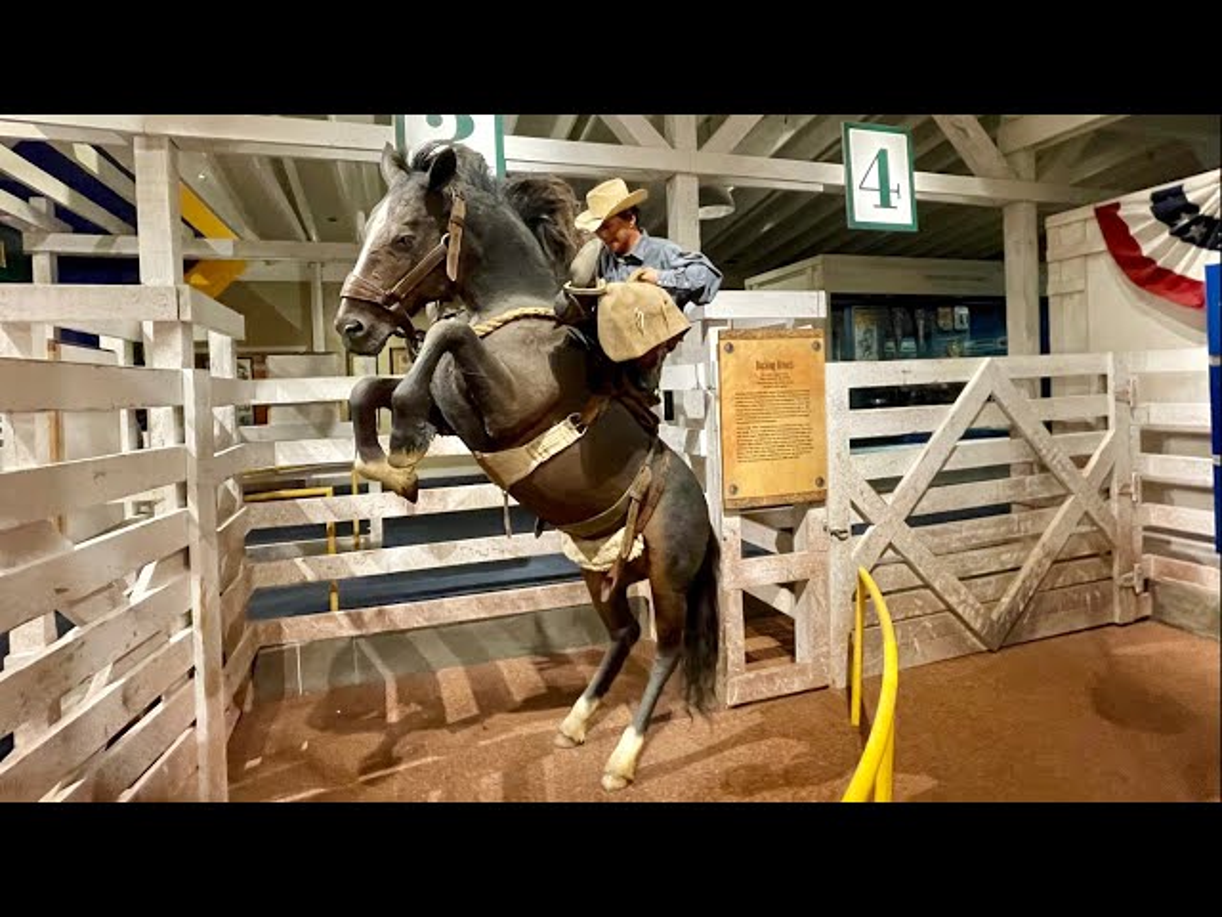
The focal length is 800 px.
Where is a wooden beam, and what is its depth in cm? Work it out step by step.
Pixel: (189, 249)
Edge pixels: (25, 241), (358, 253)
Size in pixels = √((358 − 25)² + (253 − 241)²) = 333 px
Real size ≈ 189.6 cm
Distance = focal length × real size ÷ size in pixels = 800 × 189.6 ÷ 333 = 455.5 cm
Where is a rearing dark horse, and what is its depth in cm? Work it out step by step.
Pixel: (529, 413)
Edge pixels: (386, 149), (707, 705)
Size in pixels = √((707 − 386)² + (705 − 149)²) = 642 px
Real size ≈ 221.1 cm
Distance = focal length × real size ÷ size in pixels = 800 × 221.1 ÷ 642 = 275.5 cm
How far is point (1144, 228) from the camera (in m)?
1.847
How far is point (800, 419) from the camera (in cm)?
343.2
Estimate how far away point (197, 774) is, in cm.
312.6
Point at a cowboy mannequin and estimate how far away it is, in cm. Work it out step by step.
Pixel: (642, 262)
Edge pixels: (610, 180), (657, 402)
Size in pixels = √((657 − 610)² + (402 − 180)²) = 227 px
Real size ≈ 81.7 cm
Distance = focal length × real size ÷ size in pixels = 800 × 81.7 ÷ 227 = 287.9 cm
